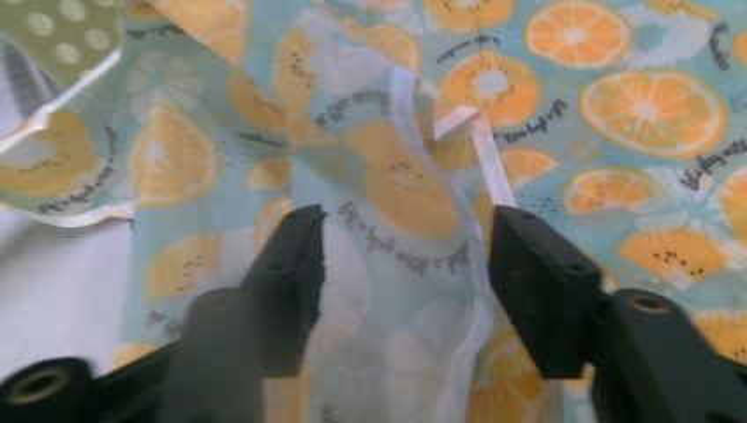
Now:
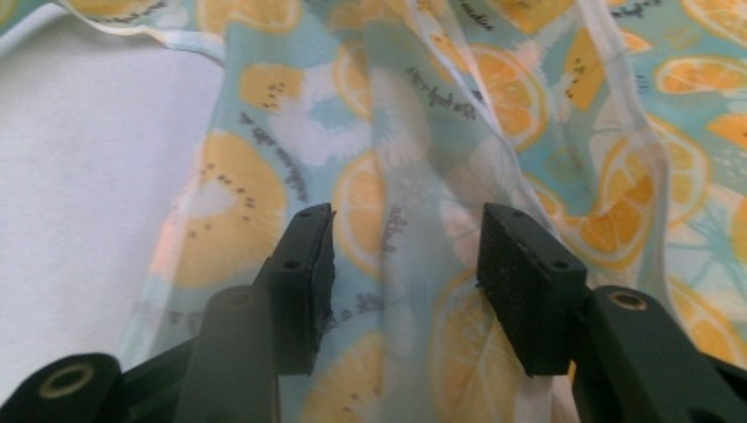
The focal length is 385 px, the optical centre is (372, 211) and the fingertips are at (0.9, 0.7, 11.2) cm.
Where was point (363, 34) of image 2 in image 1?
[287, 187]
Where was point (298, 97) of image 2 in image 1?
[217, 267]
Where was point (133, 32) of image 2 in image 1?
[98, 218]
